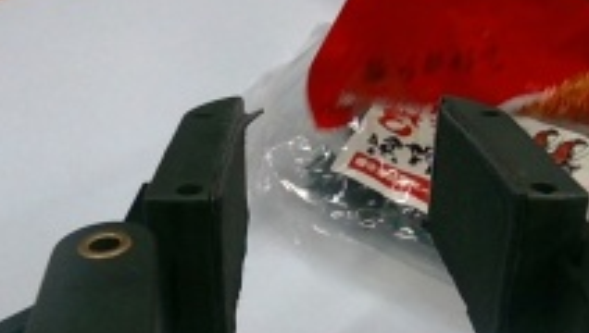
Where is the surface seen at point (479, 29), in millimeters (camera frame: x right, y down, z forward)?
(70, -52, 227)

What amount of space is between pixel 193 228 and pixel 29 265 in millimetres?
212

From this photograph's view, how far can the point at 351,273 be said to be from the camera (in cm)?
27.6

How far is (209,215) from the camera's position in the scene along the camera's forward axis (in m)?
0.08

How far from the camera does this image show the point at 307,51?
1.316 feet

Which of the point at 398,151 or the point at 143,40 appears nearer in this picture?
the point at 398,151

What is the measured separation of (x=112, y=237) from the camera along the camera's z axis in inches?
3.19

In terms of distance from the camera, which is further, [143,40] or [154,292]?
[143,40]

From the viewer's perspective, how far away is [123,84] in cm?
36.9

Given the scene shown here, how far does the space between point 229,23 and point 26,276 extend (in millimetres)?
238

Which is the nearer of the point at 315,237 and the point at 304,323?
the point at 304,323

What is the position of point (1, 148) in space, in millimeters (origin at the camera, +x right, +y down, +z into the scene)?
(-154, -9, 318)

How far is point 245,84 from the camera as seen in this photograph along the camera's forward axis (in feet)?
1.25

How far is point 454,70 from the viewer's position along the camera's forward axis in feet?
0.77

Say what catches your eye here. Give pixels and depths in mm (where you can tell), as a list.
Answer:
- clear bag (368,176)
- red packet (532,9): 223 mm

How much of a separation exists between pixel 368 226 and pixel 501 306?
200 millimetres

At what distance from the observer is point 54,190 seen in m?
0.30

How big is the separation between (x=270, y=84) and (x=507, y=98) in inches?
6.62
